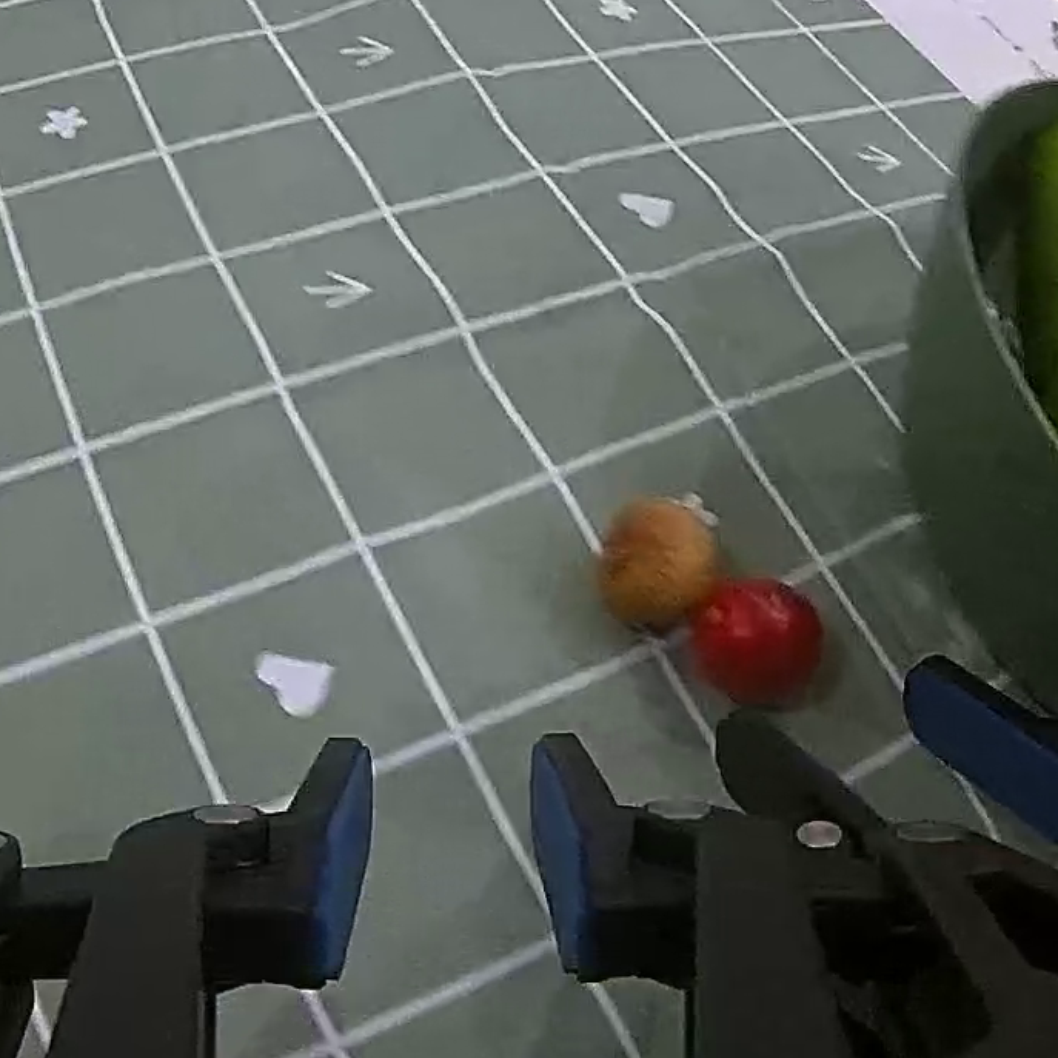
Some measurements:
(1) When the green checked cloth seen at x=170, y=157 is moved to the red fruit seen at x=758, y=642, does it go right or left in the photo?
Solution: right
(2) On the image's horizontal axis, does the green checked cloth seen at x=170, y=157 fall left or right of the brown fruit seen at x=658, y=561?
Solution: left
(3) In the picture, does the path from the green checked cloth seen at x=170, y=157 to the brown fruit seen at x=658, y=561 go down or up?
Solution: down
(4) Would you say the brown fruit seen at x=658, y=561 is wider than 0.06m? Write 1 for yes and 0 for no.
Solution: 0
